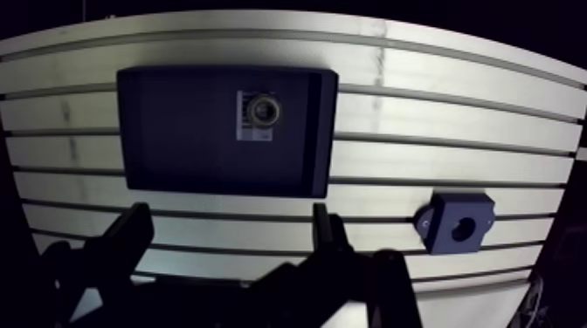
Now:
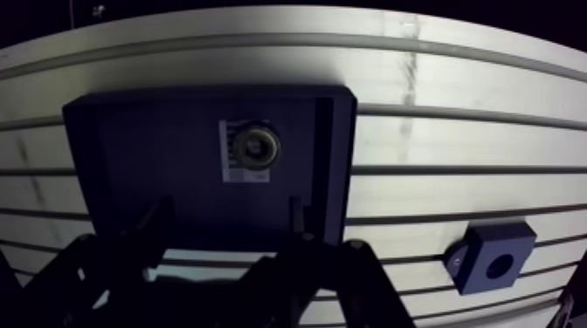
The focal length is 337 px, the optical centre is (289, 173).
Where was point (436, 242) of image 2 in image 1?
[406, 204]
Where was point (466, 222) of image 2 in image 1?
[431, 189]
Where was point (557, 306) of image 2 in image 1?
[527, 285]
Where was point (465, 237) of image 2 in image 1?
[431, 202]
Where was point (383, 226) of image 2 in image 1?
[361, 186]
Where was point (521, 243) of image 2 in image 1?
[481, 208]
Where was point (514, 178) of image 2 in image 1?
[470, 152]
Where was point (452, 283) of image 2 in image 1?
[422, 246]
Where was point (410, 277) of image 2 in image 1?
[387, 238]
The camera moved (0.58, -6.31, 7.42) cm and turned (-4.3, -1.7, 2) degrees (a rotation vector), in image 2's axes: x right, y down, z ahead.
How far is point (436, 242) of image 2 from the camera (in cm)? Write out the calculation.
In image 1: (406, 204)
Lens distortion: too large to triangulate
Estimated depth: about 29.9 cm
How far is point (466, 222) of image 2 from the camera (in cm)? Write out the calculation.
In image 1: (431, 189)
Lens distortion: too large to triangulate
Estimated depth: about 29.0 cm
